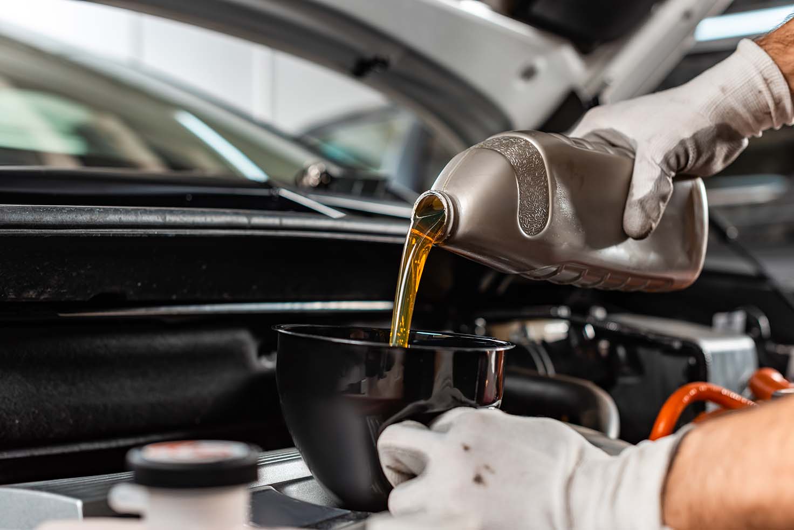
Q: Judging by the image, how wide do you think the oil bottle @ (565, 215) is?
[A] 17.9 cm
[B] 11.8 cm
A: [B]
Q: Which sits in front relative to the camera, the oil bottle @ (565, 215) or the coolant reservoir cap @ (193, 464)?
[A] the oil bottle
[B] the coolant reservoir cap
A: [B]
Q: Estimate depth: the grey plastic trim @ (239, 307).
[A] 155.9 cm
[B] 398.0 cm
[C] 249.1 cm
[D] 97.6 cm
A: [D]
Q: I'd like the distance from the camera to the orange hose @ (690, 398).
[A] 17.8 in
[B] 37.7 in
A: [B]
